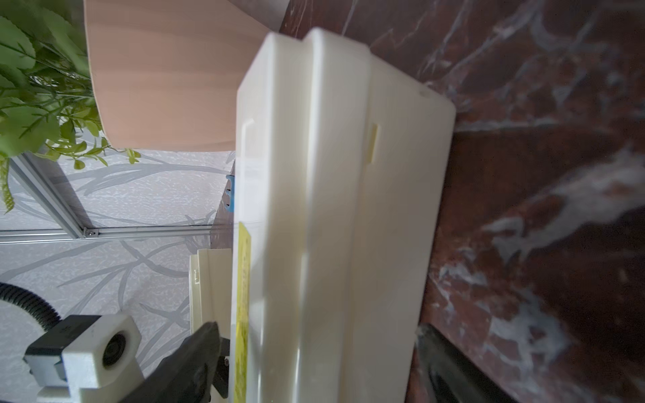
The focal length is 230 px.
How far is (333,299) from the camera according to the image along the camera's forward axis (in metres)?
0.093

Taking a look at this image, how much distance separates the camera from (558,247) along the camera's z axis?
3.37 inches

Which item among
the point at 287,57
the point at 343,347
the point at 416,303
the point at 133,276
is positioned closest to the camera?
the point at 287,57

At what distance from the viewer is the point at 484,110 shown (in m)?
0.107

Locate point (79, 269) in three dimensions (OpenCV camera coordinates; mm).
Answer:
(-758, 200, 727)

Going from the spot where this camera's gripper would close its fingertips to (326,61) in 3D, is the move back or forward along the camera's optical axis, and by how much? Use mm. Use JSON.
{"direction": "back", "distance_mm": 18}

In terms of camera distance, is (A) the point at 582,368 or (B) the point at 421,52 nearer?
(A) the point at 582,368

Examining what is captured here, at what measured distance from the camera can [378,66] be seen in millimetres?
86

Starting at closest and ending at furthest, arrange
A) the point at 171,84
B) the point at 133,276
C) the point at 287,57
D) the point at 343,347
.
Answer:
the point at 287,57, the point at 343,347, the point at 171,84, the point at 133,276

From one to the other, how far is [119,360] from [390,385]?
0.602ft

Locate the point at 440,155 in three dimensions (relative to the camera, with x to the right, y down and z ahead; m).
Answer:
(0.062, -0.022, 0.112)

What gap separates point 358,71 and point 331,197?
0.044 m

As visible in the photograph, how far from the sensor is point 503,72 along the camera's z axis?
0.101m

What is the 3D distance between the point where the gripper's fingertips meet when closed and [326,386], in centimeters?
2.6

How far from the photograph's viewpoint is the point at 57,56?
0.796 ft

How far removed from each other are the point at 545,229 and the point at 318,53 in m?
0.106

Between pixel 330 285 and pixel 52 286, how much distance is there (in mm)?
1019

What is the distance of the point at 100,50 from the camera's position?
18.5 cm

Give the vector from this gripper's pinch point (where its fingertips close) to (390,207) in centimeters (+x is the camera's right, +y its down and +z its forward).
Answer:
(3.3, -4.9, 0.6)

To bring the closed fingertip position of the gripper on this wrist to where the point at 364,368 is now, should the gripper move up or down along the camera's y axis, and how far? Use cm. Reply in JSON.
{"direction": "down", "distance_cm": 2.6}

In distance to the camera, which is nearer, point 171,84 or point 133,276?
point 171,84

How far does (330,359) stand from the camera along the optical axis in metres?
0.098

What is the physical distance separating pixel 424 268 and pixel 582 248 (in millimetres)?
58

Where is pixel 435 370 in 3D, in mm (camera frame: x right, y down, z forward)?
(43, 56, 80)

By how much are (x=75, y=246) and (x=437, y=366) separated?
1067 mm

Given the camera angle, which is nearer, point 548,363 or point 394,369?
point 548,363

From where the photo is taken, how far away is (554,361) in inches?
3.39
